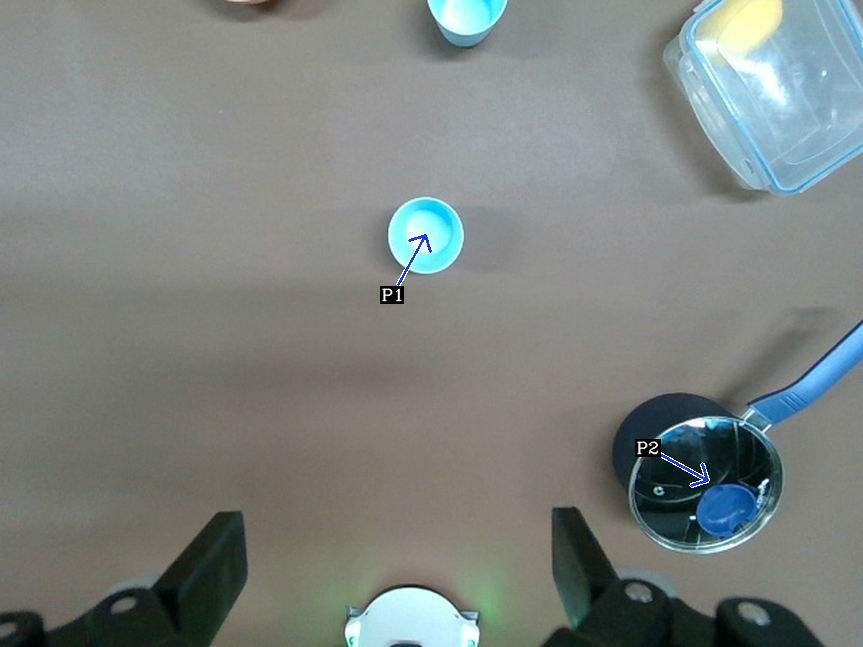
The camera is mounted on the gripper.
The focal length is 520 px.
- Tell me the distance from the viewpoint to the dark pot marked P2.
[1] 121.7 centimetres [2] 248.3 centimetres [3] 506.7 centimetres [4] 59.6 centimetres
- [4]
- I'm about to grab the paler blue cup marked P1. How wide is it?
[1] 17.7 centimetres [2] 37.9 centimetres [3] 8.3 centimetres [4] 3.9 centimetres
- [3]
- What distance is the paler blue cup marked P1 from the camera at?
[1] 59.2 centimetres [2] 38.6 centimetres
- [1]
